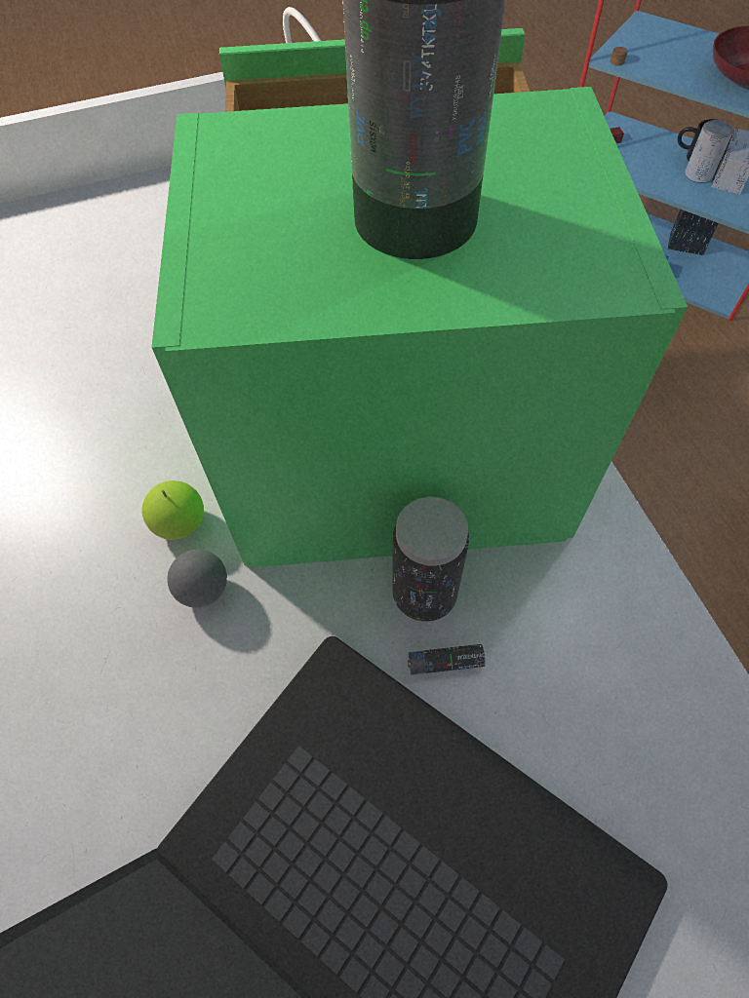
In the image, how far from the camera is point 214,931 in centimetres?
52.0

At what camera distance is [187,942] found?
49.4 cm

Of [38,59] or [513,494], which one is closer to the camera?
[513,494]

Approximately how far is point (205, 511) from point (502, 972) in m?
0.497

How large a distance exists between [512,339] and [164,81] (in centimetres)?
251.3

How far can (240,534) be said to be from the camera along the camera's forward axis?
2.126ft

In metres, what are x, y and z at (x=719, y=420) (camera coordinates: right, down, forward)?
(0.808, -0.184, 1.619)

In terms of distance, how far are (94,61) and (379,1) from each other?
2.706 metres

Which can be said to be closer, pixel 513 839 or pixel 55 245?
pixel 513 839

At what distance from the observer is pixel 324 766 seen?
599mm

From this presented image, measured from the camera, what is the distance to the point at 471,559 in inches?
27.98

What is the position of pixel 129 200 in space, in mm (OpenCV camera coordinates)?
(-362, -441, 1019)

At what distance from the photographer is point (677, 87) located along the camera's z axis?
1.462 metres

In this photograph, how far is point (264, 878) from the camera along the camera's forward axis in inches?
21.89

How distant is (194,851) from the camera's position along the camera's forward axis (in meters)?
0.568

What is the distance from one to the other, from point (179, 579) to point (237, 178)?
351mm

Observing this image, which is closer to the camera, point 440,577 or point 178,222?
point 178,222

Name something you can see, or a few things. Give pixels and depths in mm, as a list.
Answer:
- jar (428, 557): 558 mm
- laptop (352, 871): 557 mm
